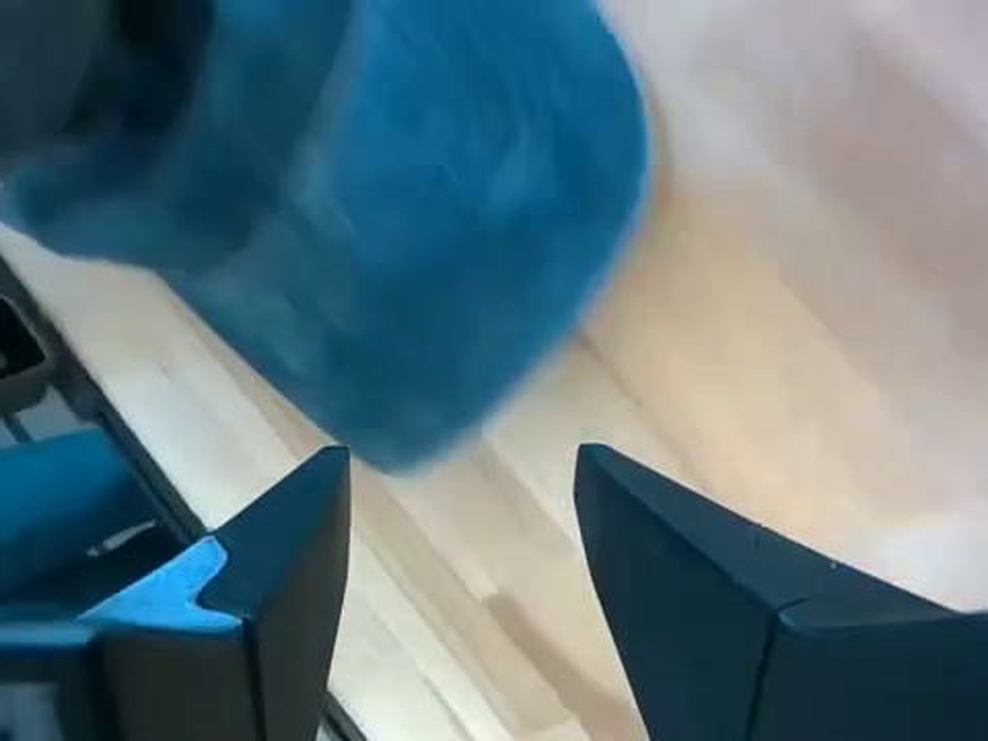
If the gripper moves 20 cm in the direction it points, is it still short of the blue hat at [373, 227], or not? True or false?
False.
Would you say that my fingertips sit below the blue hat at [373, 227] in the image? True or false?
True.
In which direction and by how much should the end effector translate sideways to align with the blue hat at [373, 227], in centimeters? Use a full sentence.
For the fingers to line up with the blue hat at [373, 227], the hand should shift 2.2 cm left.
